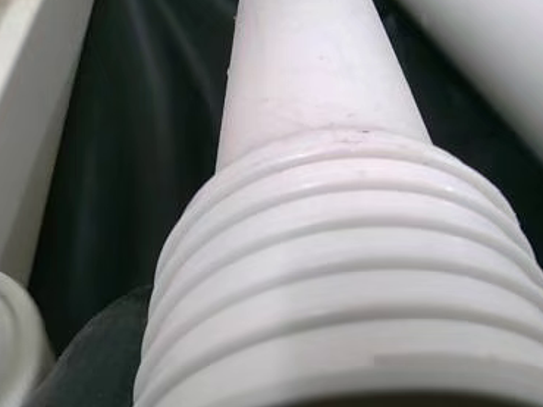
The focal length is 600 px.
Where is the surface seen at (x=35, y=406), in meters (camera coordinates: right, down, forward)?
(-0.024, 0.021, 0.060)

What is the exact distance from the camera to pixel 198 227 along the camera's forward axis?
6.3cm

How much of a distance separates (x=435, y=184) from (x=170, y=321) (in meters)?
0.029

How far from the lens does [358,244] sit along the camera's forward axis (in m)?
0.054

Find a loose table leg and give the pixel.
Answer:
(355, 338)

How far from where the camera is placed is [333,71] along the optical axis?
0.093m

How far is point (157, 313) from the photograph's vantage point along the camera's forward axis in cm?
6.2

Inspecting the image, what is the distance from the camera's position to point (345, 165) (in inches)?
2.38

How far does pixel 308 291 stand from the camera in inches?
2.06

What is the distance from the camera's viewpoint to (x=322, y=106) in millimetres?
83

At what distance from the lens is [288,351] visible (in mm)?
50

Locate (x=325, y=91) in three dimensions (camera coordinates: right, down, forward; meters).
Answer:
(0.008, -0.016, 0.086)
